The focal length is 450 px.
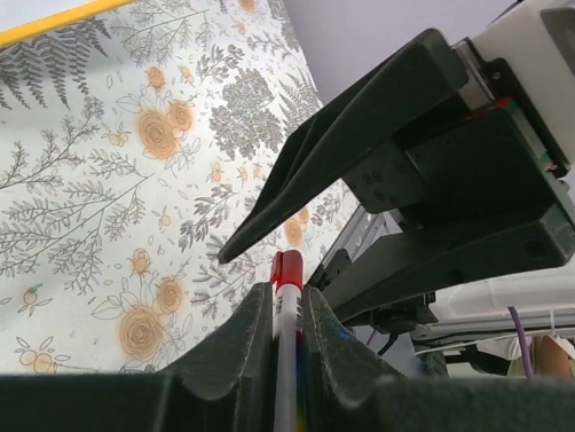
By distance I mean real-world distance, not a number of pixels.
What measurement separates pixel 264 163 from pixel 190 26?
16.4 centimetres

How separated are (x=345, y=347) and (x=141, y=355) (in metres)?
0.286

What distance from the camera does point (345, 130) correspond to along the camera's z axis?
16.8 centimetres

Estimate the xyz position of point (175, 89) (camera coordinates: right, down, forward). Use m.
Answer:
(-0.106, -0.119, 0.434)

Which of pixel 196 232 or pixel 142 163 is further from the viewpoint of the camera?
pixel 196 232

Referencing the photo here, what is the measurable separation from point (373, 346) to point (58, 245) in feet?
1.661

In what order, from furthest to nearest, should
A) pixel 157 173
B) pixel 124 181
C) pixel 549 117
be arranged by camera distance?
1. pixel 157 173
2. pixel 124 181
3. pixel 549 117

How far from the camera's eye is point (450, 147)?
0.170m

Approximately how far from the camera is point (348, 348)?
88 millimetres

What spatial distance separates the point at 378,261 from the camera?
0.683ft

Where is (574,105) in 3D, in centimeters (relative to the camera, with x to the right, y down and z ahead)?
(9.5, -3.6, 14.8)

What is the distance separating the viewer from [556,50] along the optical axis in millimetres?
143

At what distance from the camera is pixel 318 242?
0.612 meters

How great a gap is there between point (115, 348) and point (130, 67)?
0.234m

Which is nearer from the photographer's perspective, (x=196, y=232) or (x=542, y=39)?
(x=542, y=39)

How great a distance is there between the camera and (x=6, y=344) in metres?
0.259

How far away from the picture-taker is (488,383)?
0.107 ft

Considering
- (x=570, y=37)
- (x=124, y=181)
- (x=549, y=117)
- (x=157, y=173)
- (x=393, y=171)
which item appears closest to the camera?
(x=570, y=37)

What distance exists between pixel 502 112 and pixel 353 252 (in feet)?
1.843

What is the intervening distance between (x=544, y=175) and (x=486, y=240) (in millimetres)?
29

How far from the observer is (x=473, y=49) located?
158 millimetres

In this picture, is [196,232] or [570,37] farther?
[196,232]

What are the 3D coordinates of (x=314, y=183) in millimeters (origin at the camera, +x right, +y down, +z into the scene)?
(11, -12, 178)
